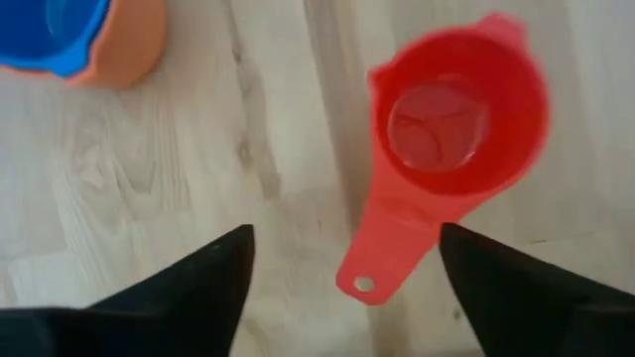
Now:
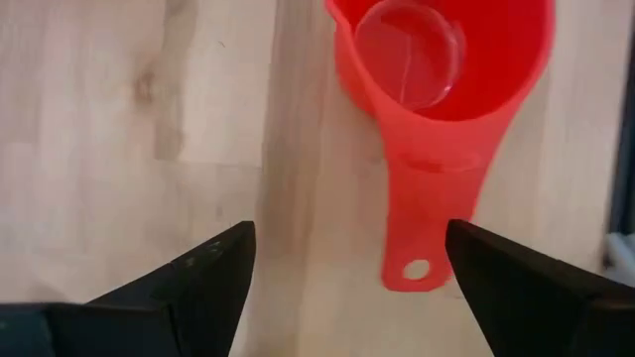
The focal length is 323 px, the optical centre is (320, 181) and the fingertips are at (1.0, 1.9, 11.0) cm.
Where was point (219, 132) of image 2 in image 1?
[303, 167]
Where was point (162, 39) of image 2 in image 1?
[245, 115]
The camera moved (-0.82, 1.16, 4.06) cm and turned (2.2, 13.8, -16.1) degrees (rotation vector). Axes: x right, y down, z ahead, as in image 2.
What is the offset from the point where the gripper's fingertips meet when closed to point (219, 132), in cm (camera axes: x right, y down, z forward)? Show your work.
In image 1: (303, 167)
Lens distortion: small
Corrected for the turn = (303, 167) rotated by (-2.2, -13.8, 16.1) degrees = (227, 163)
Disparity in y = 163 - 132 = 31 px
Pixels from centre = 163 - 181 = -18 px
Depth = (focal length · move down - pixels from centre · move ahead) / disparity = (323 · 1.16 - (-18) · 4.06) / 31 = (374.68 - (-73.08)) / 31 = 447.76 / 31 = 14.4 cm
Right of the camera = (x - centre x) · depth / focal length = (219 - 320) · 14.4 / 323 = -4.5 cm
Down from the camera = (y - centre y) · depth / focal length = (132 - 181) · 14.4 / 323 = -2.2 cm
Offset = (right, down, depth) - fingertips = (-4.5, -2.2, 14.4) - (1.0, 1.9, 11.0) = (-5.5, -4.1, 3.4) cm
Would closing now pinch that exact spot? no
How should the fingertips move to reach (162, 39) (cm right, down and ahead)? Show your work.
In image 1: (245, 115)
Lens distortion: small
Corrected for the turn = (245, 115) rotated by (-2.2, -13.8, 16.1) degrees = (181, 92)
Disparity in y = 92 - 39 = 53 px
Pixels from centre = 92 - 181 = -89 px
Depth = (focal length · move down - pixels from centre · move ahead) / disparity = (323 · 1.16 - (-89) · 4.06) / 53 = (374.68 - (-361.34)) / 53 = 736.02 / 53 = 13.9 cm
Right of the camera = (x - centre x) · depth / focal length = (162 - 320) · 13.9 / 323 = -6.8 cm
Down from the camera = (y - centre y) · depth / focal length = (39 - 181) · 13.9 / 323 = -6.1 cm
Offset = (right, down, depth) - fingertips = (-6.8, -6.1, 13.9) - (1.0, 1.9, 11.0) = (-7.8, -8.0, 2.9) cm
Would closing now pinch that exact spot? no
